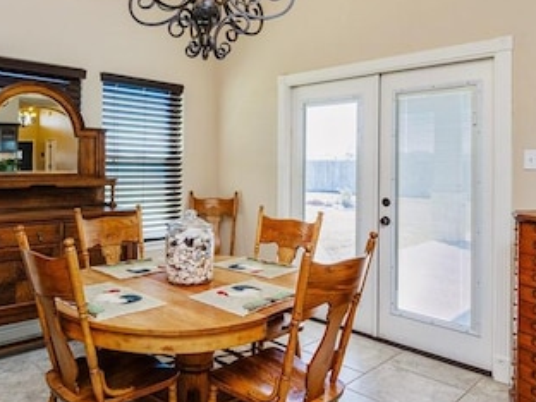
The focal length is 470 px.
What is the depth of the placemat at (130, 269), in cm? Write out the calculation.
Edge pixels: (97, 271), (159, 263)
Physical size: about 34.6 cm
Apparent size = sqrt((159 - 97)^2 + (271 - 263)^2) = 63 px
Depth = focal length * physical size / apparent size = 470 * 34.6 / 63 = 258.1 cm
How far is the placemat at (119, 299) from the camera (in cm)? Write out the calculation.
Edge pixels: (88, 314), (162, 301)
Physical size: about 31.6 cm
Apparent size = sqrt((162 - 88)^2 + (314 - 301)^2) = 75 px
Depth = focal length * physical size / apparent size = 470 * 31.6 / 75 = 198.0 cm
